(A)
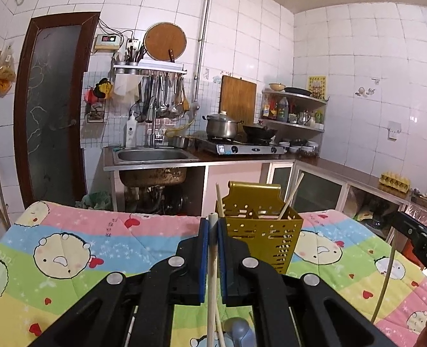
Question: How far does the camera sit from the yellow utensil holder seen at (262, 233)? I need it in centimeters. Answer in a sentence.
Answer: Looking through the camera, the yellow utensil holder seen at (262, 233) is about 31.2cm away.

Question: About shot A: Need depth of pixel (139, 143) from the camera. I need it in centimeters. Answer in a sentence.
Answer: From where the picture was taken, pixel (139, 143) is about 147.2cm away.

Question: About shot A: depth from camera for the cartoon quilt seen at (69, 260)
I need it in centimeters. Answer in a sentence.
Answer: The depth of the cartoon quilt seen at (69, 260) is 28.5cm.

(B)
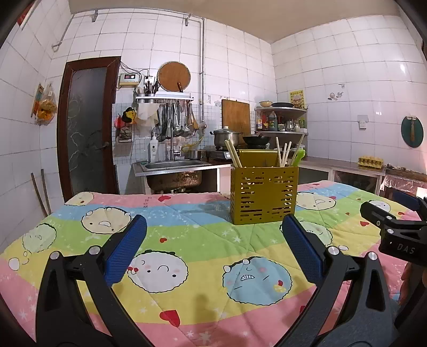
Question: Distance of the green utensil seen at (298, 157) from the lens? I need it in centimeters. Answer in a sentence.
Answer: The camera is separated from the green utensil seen at (298, 157) by 33.8cm.

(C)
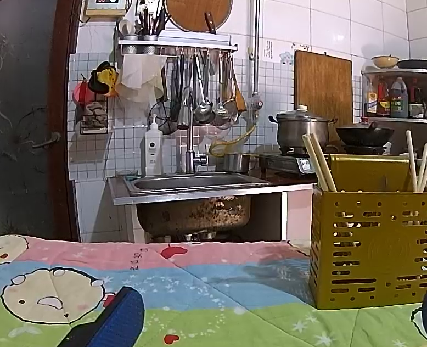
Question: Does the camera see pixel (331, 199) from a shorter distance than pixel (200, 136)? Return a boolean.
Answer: True

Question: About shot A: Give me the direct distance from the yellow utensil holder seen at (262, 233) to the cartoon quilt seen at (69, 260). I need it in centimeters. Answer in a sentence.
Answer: The distance of the yellow utensil holder seen at (262, 233) from the cartoon quilt seen at (69, 260) is about 37.5cm.

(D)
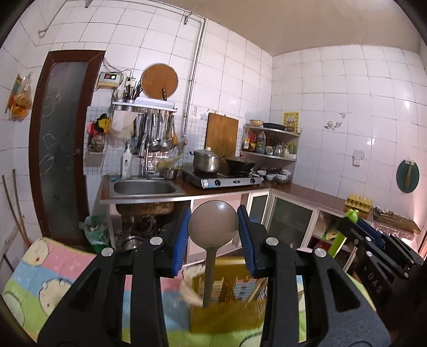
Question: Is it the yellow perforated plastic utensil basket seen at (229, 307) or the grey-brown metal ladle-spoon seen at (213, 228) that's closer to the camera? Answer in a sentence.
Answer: Checking the yellow perforated plastic utensil basket seen at (229, 307) against the grey-brown metal ladle-spoon seen at (213, 228), the one with less depth is the grey-brown metal ladle-spoon.

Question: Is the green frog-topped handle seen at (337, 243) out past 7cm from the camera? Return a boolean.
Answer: True

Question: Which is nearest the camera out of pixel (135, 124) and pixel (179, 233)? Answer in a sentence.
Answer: Between pixel (135, 124) and pixel (179, 233), the one more in the foreground is pixel (179, 233).

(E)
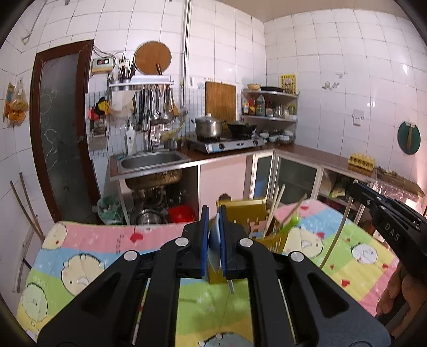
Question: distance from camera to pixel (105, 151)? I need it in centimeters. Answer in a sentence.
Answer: The depth of pixel (105, 151) is 125.0cm.

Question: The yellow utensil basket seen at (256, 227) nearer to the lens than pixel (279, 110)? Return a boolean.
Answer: True

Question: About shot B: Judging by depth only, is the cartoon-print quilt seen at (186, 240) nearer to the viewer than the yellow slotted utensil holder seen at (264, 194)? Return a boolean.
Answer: True

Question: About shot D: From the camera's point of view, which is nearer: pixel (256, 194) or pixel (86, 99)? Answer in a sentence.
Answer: Pixel (256, 194) and pixel (86, 99) differ in depth, and the closer of them is pixel (86, 99).

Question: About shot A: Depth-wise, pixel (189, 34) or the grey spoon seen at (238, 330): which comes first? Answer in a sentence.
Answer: In the comparison between pixel (189, 34) and the grey spoon seen at (238, 330), the closer to the camera is the grey spoon seen at (238, 330).

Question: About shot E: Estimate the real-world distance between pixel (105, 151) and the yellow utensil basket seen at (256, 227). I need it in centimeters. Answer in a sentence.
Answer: A straight line from pixel (105, 151) to the yellow utensil basket seen at (256, 227) would be 142.8cm long.

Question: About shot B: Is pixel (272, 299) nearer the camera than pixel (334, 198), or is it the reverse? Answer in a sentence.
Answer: Of pixel (334, 198) and pixel (272, 299), the one nearer the lens is pixel (272, 299).

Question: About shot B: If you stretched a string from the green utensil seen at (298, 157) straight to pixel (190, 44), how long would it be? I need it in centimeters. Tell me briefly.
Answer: Straight-line distance, the green utensil seen at (298, 157) to pixel (190, 44): 196.9cm.

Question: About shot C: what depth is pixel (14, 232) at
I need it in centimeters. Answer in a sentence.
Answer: The estimated depth of pixel (14, 232) from the camera is 148.0cm.

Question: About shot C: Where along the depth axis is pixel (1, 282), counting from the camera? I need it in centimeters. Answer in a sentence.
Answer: The camera sees pixel (1, 282) at a depth of 36.8cm.

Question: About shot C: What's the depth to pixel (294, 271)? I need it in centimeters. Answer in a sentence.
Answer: Looking through the camera, pixel (294, 271) is about 42.0cm away.

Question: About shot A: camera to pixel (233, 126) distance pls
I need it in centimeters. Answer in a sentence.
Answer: Pixel (233, 126) has a depth from the camera of 145.9cm.

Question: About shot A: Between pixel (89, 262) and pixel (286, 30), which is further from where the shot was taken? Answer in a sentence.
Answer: Of pixel (286, 30) and pixel (89, 262), the one with the larger depth is pixel (286, 30).

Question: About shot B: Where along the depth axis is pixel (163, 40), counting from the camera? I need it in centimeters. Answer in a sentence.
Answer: Looking through the camera, pixel (163, 40) is about 138.2cm away.

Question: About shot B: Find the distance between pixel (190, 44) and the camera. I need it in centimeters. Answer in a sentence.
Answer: The distance between the lens and pixel (190, 44) is 154.5cm.

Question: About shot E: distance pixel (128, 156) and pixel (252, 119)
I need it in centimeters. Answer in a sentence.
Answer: The Euclidean distance from pixel (128, 156) to pixel (252, 119) measures 159.8cm.

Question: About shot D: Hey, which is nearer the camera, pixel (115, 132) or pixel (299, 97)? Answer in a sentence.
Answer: Of pixel (115, 132) and pixel (299, 97), the shallower in depth is pixel (115, 132).

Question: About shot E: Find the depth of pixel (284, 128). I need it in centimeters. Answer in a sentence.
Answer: Pixel (284, 128) sits 206.1cm from the camera.

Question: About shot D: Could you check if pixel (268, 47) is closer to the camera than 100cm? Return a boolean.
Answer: False

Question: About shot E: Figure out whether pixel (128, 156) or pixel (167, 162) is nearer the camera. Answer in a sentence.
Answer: Of pixel (167, 162) and pixel (128, 156), the lower depth value goes to pixel (167, 162).

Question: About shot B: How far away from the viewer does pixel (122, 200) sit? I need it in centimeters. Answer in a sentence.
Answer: The z-distance from the camera to pixel (122, 200) is 46.1cm.

